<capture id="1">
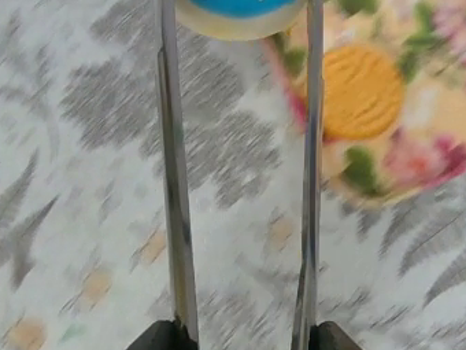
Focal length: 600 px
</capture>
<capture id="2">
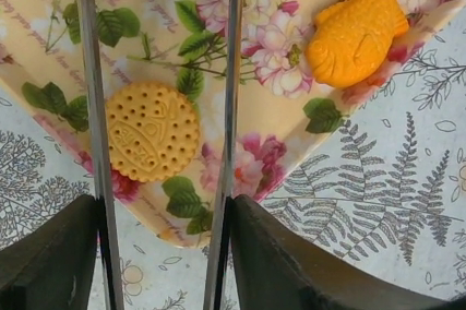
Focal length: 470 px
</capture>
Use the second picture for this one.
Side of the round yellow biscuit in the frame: left.
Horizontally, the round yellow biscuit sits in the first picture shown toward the right.
